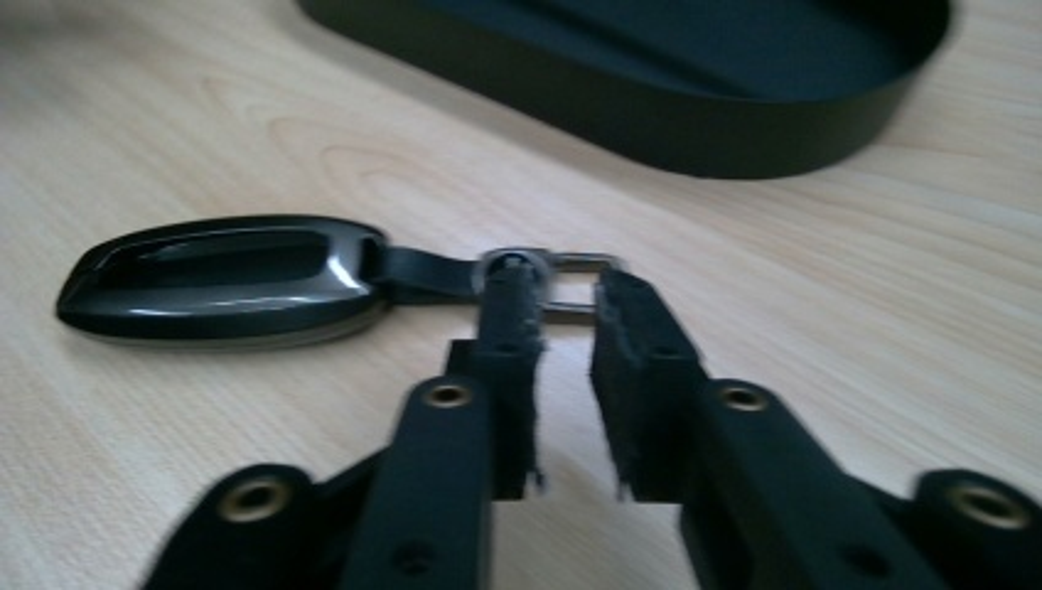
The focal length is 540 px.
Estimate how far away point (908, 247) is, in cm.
15.9
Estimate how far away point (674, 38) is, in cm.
22.5
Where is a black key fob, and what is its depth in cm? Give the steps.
Pixel: (237, 281)
Edges: (67, 281), (369, 281)
Size in the image = 369 - 67 = 302 px
Physical size ≈ 7.8 cm
Distance = focal length · physical size / size in the image = 540 · 7.8 / 302 = 13.9 cm
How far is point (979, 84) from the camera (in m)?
0.204
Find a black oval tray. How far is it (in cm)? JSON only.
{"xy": [750, 70], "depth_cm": 21.0}
